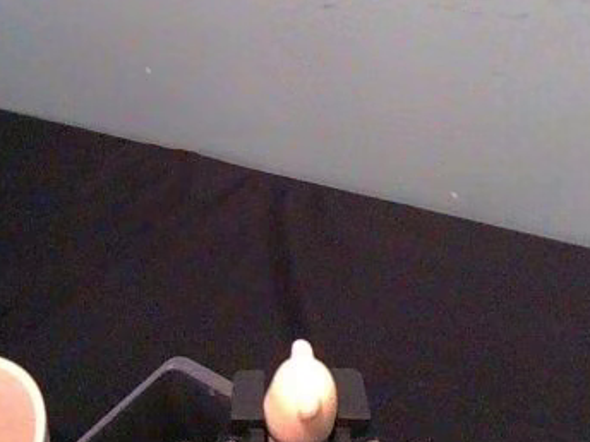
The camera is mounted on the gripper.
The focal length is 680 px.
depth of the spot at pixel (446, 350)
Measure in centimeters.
36.2 centimeters
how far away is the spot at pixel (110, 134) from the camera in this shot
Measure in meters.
0.676 meters
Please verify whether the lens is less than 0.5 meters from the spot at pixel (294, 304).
yes
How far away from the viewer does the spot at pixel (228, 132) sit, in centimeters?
56.5 centimeters
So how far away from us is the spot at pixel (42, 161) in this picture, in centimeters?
63.8 centimeters
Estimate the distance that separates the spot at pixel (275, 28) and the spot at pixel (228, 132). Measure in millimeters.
118 millimeters
